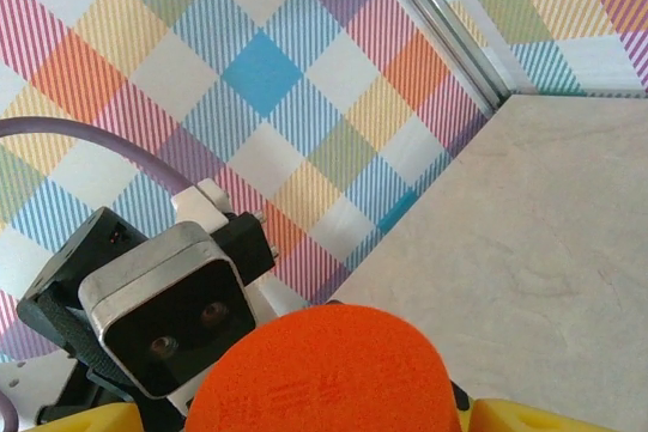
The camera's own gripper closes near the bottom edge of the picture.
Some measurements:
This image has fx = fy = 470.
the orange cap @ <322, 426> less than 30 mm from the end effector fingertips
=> yes
